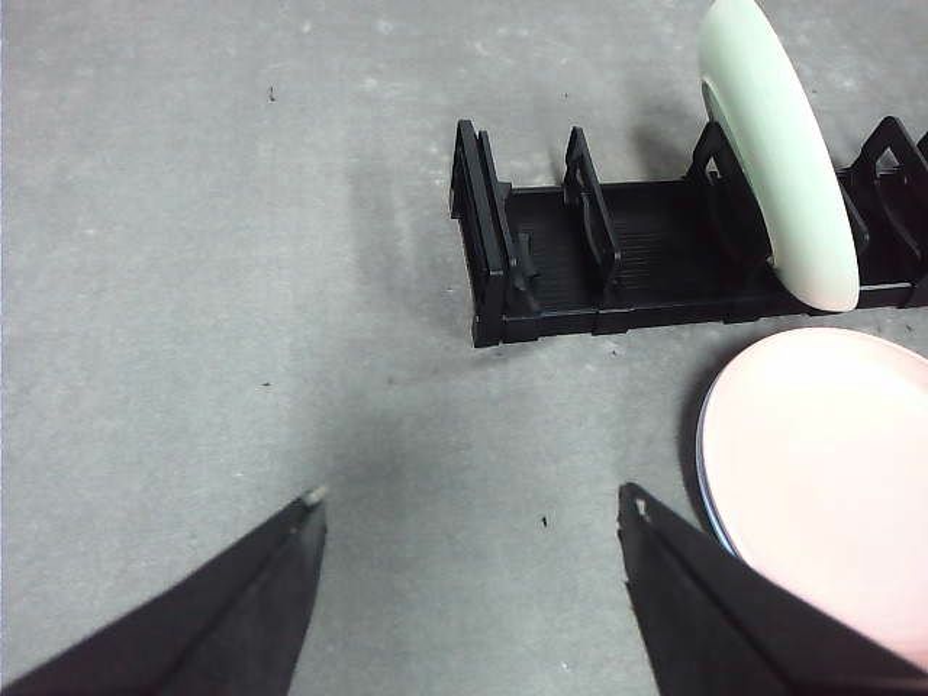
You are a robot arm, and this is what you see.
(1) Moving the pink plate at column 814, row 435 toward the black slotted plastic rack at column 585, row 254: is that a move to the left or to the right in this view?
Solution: Left
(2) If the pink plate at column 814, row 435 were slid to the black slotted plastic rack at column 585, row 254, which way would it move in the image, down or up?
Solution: Up
